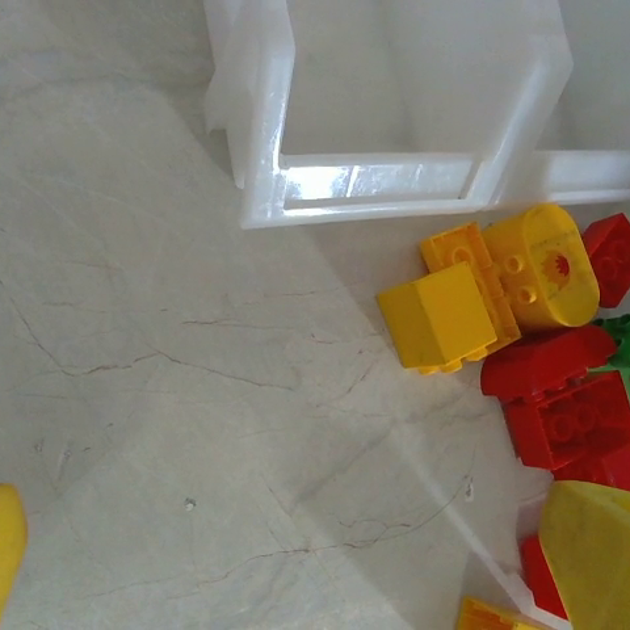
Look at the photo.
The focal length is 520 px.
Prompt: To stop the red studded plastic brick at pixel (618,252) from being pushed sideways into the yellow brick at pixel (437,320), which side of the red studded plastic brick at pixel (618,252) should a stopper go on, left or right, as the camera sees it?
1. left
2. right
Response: 1

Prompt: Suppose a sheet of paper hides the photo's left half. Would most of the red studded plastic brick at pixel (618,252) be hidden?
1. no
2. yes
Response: 1

